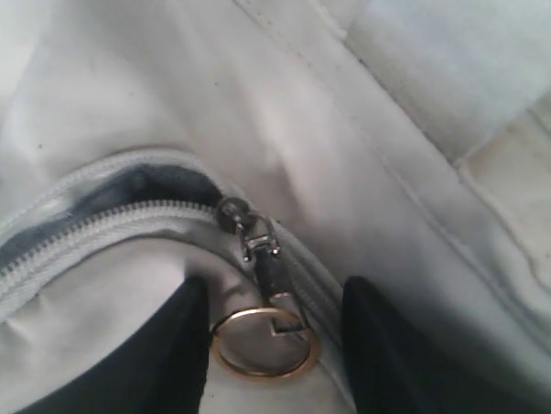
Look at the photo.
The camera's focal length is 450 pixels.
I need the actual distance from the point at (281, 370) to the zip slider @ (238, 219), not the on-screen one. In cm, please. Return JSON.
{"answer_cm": 3.9}
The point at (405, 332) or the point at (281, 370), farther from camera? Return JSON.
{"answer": "point at (281, 370)"}
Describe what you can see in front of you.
A pale grey fabric item with a curved zipper fills the view. The zipper has a dark metal pull with a copper-coloured ring on it, and part of the zip is open, showing a darker inside. Two dark gripper fingers reach in from the bottom, on either side of the ring.
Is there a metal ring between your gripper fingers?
Yes, there is.
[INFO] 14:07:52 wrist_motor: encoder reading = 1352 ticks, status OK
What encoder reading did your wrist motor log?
The wrist motor logged an encoder reading of 1352 ticks.
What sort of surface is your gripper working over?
Pale grey fabric
